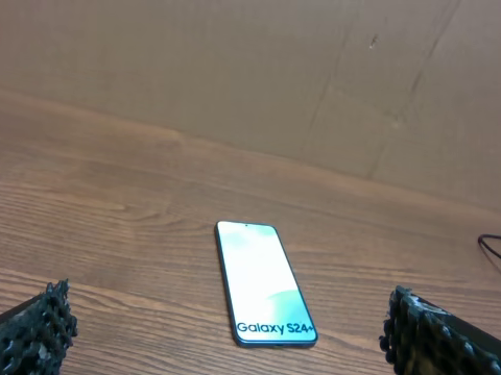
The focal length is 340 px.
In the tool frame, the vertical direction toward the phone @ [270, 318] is down.
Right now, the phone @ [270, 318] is 22.0cm from the gripper tips.
